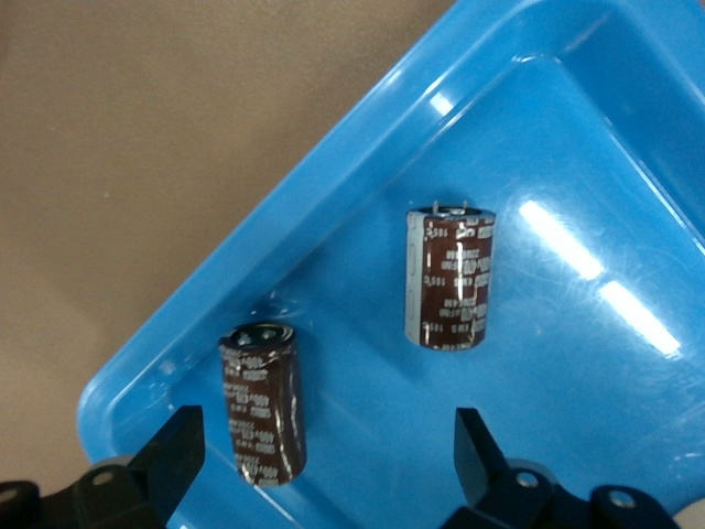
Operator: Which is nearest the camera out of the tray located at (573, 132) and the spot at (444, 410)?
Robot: tray located at (573, 132)
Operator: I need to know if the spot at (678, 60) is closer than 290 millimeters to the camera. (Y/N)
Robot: Y
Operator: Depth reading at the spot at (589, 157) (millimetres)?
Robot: 149
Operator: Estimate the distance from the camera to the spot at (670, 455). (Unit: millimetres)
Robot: 177
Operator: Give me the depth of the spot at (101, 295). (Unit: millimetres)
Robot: 187
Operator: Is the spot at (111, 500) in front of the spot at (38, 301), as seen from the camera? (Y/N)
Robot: Y
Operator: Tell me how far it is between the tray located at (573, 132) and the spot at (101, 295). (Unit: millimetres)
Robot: 201
